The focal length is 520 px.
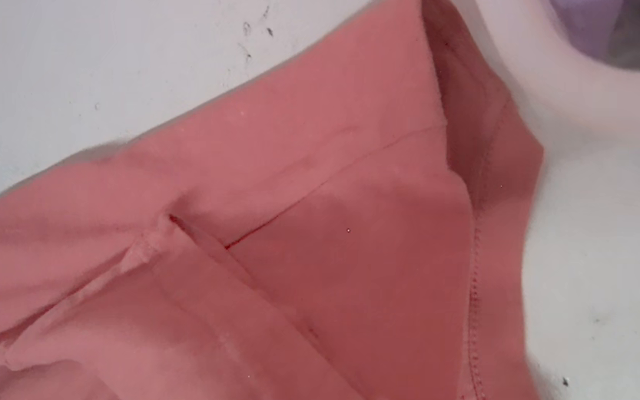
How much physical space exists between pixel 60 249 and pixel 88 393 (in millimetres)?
75

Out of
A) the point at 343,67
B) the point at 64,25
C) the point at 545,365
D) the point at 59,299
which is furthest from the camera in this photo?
the point at 64,25

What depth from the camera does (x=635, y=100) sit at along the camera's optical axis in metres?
0.102

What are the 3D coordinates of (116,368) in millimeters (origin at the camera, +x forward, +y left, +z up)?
(269, 95, -76)

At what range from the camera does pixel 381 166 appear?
235 millimetres

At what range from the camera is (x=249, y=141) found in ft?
0.881

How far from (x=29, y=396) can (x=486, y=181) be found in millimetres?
261

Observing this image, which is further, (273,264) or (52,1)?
(52,1)

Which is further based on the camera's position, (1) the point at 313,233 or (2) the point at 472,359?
(1) the point at 313,233

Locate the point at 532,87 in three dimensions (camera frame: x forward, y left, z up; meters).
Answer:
(0.113, -0.049, 0.024)

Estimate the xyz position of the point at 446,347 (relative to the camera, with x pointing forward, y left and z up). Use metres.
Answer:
(0.205, -0.051, -0.056)

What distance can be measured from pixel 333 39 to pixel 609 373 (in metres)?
0.182

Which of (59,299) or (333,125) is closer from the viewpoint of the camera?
(333,125)

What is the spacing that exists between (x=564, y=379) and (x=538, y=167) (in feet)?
0.259

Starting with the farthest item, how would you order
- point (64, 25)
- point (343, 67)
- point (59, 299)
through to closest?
1. point (64, 25)
2. point (59, 299)
3. point (343, 67)

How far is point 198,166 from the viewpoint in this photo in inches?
11.04

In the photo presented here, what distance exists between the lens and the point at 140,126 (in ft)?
0.994

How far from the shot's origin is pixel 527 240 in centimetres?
20.3

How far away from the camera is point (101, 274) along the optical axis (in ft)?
0.979

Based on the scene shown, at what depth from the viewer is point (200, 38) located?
29.6 centimetres

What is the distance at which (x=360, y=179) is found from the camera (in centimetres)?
24.0

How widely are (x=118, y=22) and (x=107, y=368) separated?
0.184 m

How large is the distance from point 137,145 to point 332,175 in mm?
114
